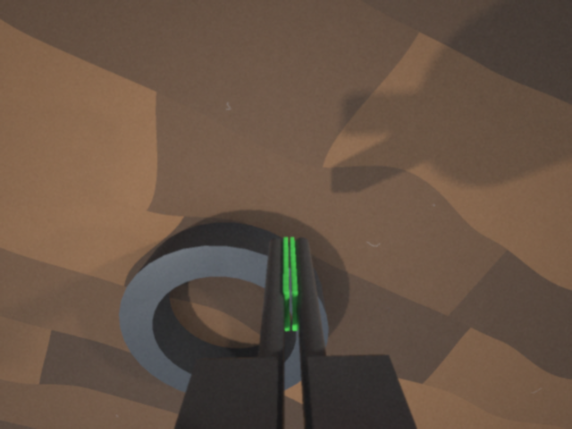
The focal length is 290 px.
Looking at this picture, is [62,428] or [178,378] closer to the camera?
[178,378]

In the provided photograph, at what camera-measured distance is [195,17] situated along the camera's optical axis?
0.114m

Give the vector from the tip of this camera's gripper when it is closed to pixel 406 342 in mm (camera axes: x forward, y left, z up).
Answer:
(81, -77, -69)

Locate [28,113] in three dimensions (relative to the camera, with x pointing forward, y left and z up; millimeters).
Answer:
(130, 116, 46)

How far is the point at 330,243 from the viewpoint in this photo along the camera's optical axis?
0.515 feet

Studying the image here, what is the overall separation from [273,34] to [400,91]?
59 mm

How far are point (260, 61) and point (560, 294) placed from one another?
0.212m

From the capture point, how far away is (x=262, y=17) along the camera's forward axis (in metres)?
0.114

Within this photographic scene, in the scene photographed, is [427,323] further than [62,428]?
No

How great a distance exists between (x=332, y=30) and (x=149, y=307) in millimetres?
152

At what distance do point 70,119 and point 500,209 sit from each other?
0.212 m

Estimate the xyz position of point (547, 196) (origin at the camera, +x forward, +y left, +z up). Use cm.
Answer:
(14.5, -13.1, 0.9)

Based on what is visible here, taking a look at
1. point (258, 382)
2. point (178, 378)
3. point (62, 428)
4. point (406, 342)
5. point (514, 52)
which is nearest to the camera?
point (258, 382)

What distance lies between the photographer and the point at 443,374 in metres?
0.201

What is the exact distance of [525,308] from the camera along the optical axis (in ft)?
0.576

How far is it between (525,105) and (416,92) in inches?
1.94

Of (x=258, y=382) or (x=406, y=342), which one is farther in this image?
(x=406, y=342)

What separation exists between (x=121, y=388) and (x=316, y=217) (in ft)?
0.629

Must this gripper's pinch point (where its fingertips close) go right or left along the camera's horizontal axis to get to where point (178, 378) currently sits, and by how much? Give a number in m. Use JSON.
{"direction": "left", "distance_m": 0.064}

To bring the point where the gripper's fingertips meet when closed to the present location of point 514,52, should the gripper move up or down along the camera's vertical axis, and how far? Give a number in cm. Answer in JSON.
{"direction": "up", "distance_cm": 8.1}

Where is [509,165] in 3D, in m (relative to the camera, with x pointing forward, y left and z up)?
(0.139, -0.108, 0.023)

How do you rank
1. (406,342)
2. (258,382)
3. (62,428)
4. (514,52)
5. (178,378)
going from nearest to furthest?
(258,382), (514,52), (178,378), (406,342), (62,428)

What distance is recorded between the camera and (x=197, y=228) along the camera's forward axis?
0.490ft

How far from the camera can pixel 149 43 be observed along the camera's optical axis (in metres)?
0.118

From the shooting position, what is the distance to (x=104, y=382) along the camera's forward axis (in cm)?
20.6

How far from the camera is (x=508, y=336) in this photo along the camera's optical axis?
0.185 metres

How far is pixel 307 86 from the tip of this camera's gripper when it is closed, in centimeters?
7.2
